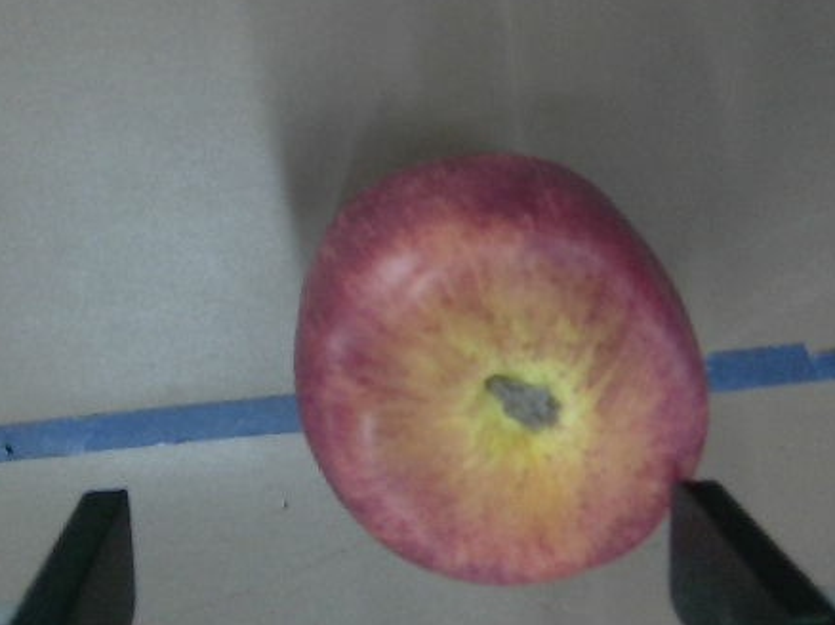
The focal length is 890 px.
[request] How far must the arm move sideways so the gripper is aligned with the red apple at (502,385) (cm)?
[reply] right by 1.6 cm
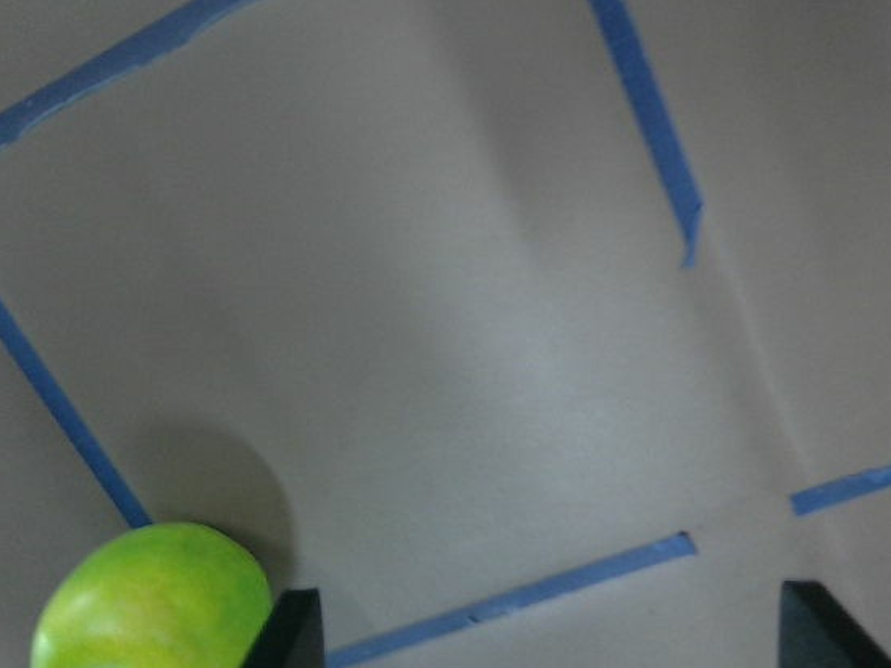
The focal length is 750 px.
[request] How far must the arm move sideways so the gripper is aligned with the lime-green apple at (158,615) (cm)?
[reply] left by 12.1 cm
